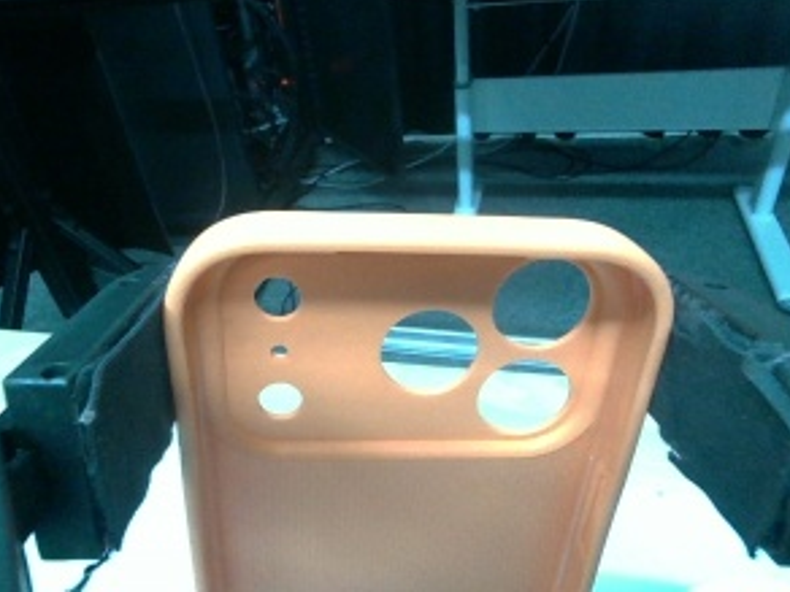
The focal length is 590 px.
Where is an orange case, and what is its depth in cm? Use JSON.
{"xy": [361, 493], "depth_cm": 10.2}
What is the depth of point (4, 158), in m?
1.275
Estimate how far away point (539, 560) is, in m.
0.112
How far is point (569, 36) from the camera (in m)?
1.657
